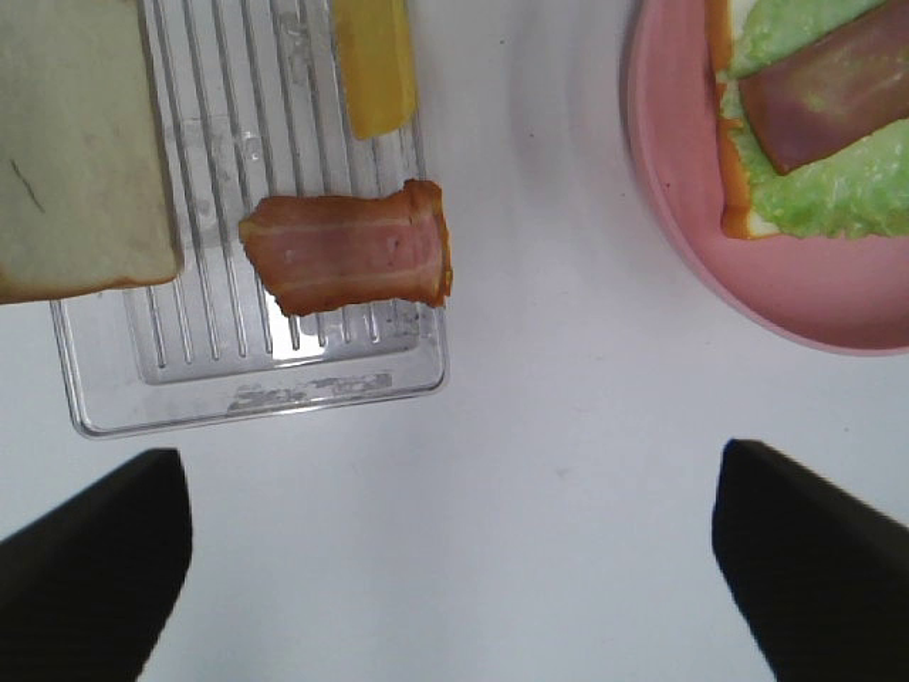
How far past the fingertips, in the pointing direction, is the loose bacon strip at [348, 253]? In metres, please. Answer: 0.178 m
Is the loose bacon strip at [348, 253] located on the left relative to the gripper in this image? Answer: Yep
